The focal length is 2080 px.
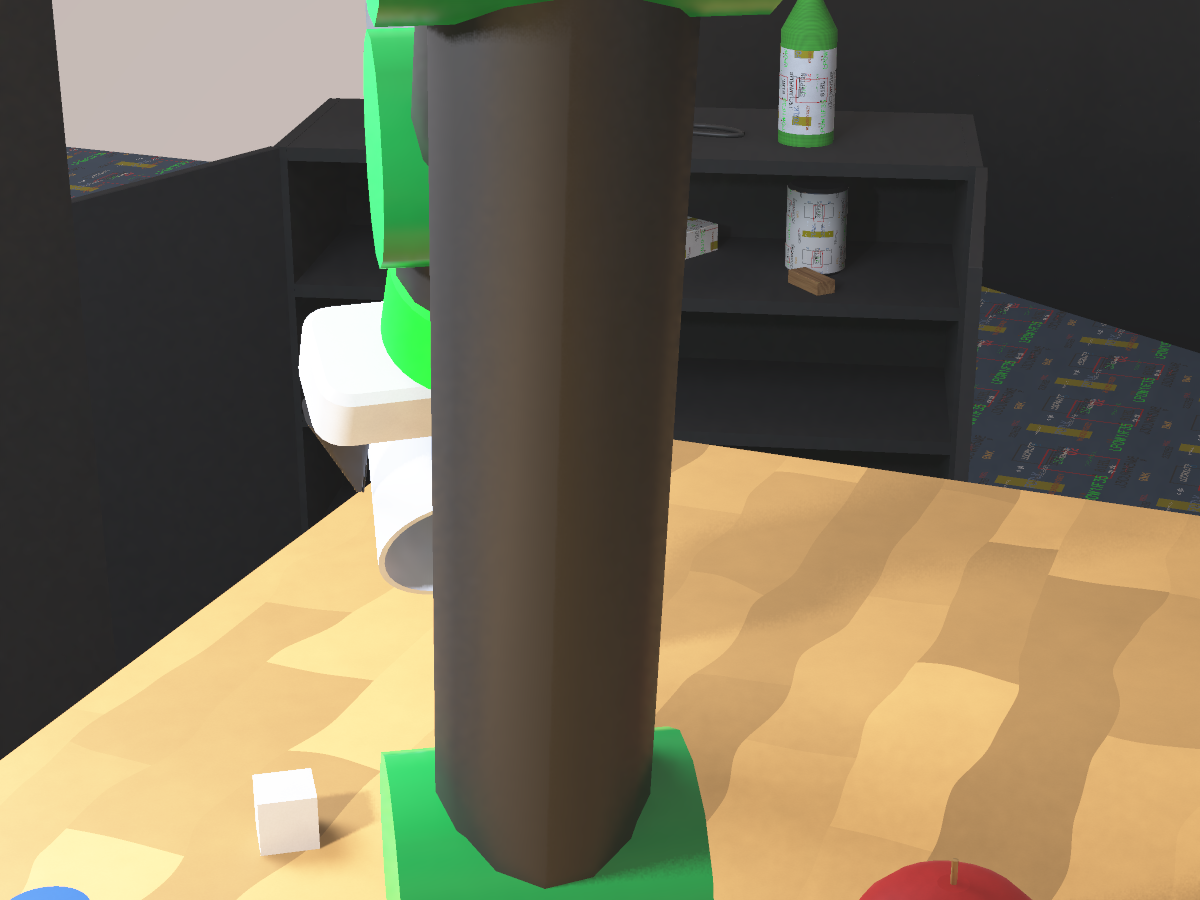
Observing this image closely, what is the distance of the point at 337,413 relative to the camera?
0.89m

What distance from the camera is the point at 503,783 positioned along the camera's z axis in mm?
640

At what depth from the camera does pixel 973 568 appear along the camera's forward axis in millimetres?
1219

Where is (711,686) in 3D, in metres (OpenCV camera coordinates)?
(0.058, 0.123, 1.084)

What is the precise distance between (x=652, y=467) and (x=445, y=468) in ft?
0.19

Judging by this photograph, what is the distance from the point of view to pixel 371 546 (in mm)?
1250

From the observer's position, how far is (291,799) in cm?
92.8

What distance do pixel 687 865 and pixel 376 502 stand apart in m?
0.35

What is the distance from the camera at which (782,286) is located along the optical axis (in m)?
2.52

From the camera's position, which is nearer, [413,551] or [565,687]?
[565,687]

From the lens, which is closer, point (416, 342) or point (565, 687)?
point (565, 687)

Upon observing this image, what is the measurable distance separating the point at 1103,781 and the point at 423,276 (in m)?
0.41

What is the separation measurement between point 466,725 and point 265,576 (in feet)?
1.95

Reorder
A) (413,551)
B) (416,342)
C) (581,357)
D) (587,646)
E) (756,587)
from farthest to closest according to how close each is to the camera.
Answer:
(756,587) → (413,551) → (416,342) → (587,646) → (581,357)

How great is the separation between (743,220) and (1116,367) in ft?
6.10

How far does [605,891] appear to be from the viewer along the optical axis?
0.66 m

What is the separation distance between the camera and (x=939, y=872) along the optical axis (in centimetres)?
78.3

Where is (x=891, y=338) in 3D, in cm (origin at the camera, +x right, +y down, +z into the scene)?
(38.6, -14.7, 275.1)

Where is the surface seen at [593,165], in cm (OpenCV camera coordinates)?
(-0.2, -7.2, 52.5)

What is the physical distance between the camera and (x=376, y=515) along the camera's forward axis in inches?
38.40

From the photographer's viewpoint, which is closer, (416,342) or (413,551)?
(416,342)

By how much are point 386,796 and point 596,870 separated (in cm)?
7.9

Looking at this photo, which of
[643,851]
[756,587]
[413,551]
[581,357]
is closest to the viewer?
[581,357]
